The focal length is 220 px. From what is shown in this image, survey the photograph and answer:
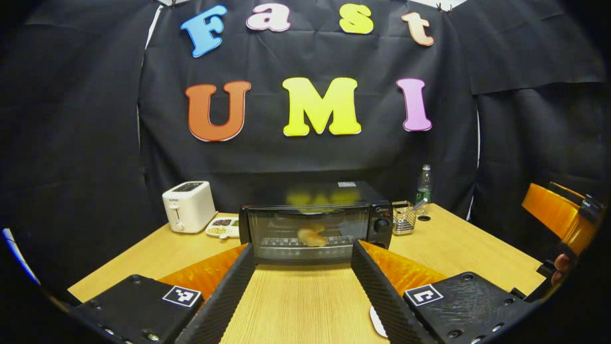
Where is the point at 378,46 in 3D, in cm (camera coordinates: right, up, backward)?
(35.4, 67.0, -80.5)

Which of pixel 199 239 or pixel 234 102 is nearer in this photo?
pixel 199 239

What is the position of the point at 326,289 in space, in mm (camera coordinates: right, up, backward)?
(43, -272, -371)

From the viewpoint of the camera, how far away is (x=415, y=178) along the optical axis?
0.888 metres

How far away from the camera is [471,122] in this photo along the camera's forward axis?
0.798 m

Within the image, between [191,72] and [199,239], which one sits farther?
[191,72]

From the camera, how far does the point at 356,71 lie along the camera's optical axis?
32.46 inches

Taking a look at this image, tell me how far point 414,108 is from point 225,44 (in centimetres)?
92.3

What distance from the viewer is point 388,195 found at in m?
0.897

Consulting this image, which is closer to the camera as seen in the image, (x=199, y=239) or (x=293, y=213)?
(x=293, y=213)

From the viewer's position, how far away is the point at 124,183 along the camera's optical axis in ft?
2.155

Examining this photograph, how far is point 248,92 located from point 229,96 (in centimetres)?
8.8

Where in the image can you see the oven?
(314, 223)

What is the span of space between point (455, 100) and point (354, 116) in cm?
55.5

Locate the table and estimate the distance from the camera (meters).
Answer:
(295, 310), 0.310 meters

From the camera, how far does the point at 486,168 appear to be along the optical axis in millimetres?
769

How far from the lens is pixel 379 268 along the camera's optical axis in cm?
10.5

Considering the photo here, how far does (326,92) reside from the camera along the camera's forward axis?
2.706 ft

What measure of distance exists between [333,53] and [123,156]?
1055mm
